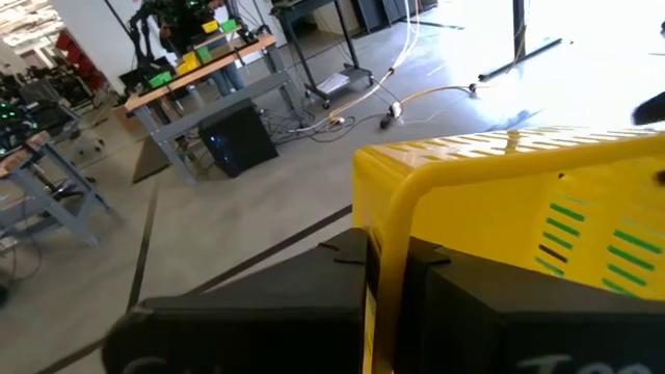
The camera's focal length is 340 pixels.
How far from the camera would you say pixel <344, 180> is (feet)?
Answer:
7.9 ft
What is the distance between the camera and pixel <58, 159> (feet)?
Answer:
9.6 ft
Depth to pixel <376, 265>, please. In feet, please.
Answer:
0.3 ft
How far is pixel <81, 105> from where the picture was taken (feet)?
Answer:
16.1 ft
